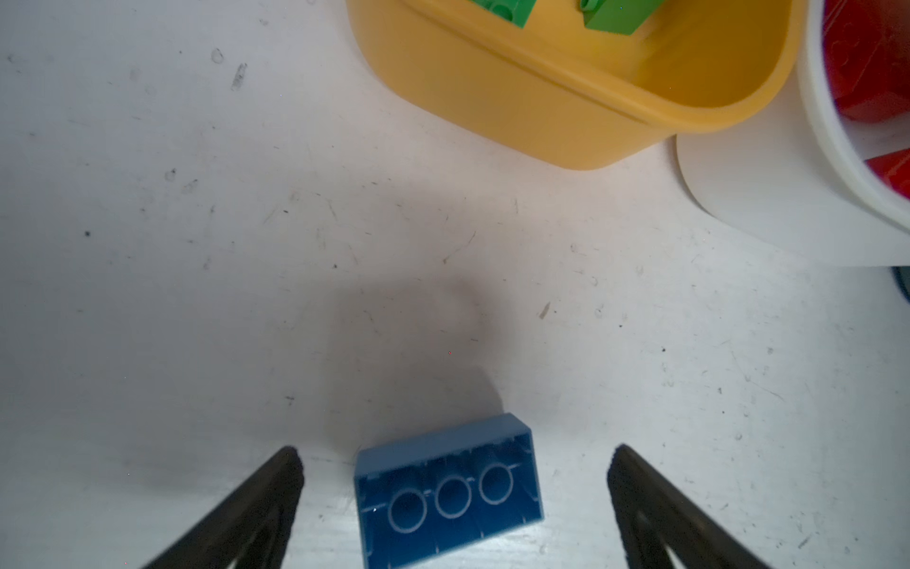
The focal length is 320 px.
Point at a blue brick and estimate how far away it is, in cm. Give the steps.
Pixel: (447, 489)
Opposite edges: (358, 514), (535, 468)
Size in pixels = sqrt((535 - 358)^2 + (514 - 468)^2) = 183 px
True size ≈ 6.3 cm
Depth = focal length * true size / size in pixels = 320 * 6.3 / 183 = 11.0 cm
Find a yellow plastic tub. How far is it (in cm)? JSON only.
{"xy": [728, 48], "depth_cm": 12.3}
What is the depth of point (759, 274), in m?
0.180
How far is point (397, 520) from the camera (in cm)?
10.8
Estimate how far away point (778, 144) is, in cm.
12.0
